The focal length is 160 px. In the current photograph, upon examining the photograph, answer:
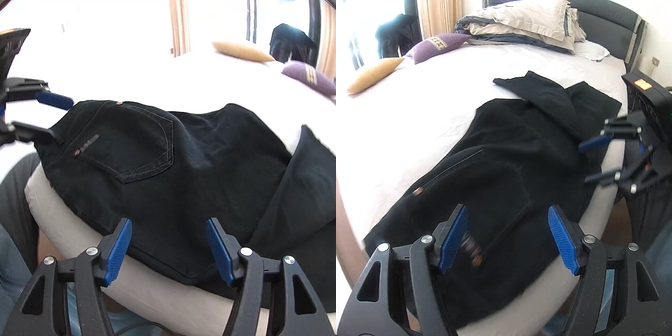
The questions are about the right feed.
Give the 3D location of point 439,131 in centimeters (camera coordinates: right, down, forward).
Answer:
(-15.6, -8.8, 36.1)

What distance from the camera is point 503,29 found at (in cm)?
88.1

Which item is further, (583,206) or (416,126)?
(416,126)

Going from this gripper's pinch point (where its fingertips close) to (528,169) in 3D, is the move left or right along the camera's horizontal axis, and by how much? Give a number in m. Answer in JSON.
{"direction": "right", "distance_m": 0.040}

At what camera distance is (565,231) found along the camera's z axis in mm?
87

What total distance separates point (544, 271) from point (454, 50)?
4.059 feet

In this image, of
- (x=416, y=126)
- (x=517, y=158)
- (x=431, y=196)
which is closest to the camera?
(x=431, y=196)

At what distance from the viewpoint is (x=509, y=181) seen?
27.3cm

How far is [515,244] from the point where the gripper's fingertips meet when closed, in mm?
121

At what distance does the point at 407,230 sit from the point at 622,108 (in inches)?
29.26

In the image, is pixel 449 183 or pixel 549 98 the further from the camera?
pixel 549 98

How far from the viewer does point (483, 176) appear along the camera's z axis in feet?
0.877

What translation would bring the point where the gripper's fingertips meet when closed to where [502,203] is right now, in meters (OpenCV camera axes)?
(-0.006, 0.022, 0.120)

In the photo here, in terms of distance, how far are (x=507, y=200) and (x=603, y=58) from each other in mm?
1638

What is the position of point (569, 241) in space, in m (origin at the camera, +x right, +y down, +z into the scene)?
(0.036, 0.041, 0.077)

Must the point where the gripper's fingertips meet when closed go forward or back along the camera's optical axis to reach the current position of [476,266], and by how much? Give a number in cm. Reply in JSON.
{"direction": "forward", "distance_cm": 5.7}

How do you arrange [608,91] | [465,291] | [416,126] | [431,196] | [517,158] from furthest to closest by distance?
[608,91] → [416,126] → [517,158] → [431,196] → [465,291]

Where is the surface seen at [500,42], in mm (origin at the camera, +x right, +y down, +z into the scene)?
(-35, -968, 965)

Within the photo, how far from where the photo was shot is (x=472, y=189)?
0.253 metres

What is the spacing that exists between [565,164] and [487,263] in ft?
0.709

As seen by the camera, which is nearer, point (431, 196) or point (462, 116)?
point (431, 196)

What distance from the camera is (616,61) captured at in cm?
107.5

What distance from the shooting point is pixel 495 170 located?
279 mm

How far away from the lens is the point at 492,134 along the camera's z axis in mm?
318

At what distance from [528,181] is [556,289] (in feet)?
0.614

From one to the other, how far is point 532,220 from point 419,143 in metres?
0.293

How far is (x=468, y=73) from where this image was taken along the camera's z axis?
56.9cm
